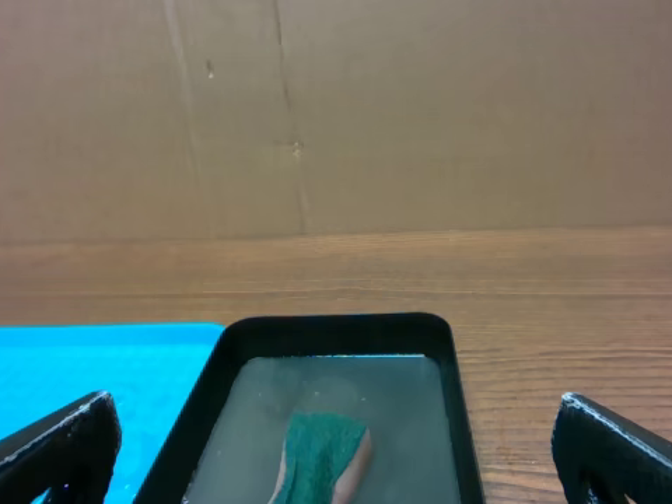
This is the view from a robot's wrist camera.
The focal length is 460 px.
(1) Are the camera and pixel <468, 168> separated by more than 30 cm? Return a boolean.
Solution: True
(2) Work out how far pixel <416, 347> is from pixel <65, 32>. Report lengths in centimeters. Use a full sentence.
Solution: The actual distance between pixel <416, 347> and pixel <65, 32> is close to 59.9 cm.
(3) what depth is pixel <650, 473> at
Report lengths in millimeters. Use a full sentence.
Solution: Seen from the camera, pixel <650, 473> lies at a depth of 67 mm.
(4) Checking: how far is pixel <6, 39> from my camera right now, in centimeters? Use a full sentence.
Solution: Along the camera's viewing axis, pixel <6, 39> is 60.7 cm out.
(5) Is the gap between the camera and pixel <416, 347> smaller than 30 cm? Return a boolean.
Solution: False
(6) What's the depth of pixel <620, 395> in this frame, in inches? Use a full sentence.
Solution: The camera is separated from pixel <620, 395> by 12.9 in.
